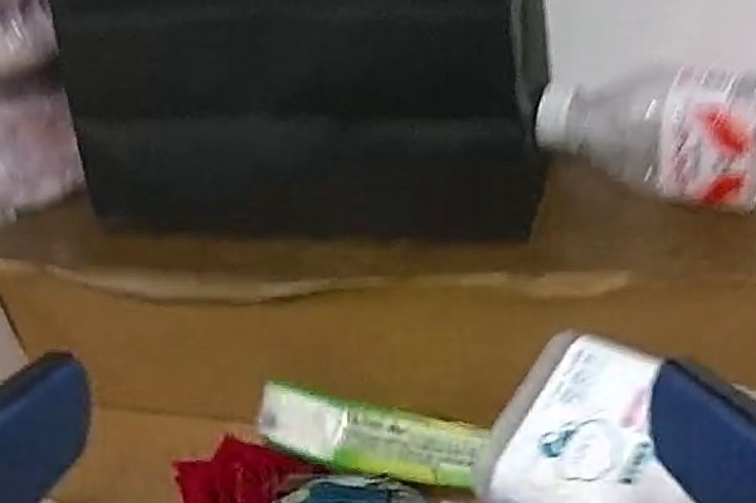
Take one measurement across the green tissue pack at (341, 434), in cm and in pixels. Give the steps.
Actual span ~ 7.4 cm
Opposite edges: (258, 415), (476, 465)
Span in the image = sqrt((476 - 258)**2 + (465 - 415)**2) = 224 px
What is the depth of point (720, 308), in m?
0.300
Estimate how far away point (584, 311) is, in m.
0.311
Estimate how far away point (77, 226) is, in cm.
56.0
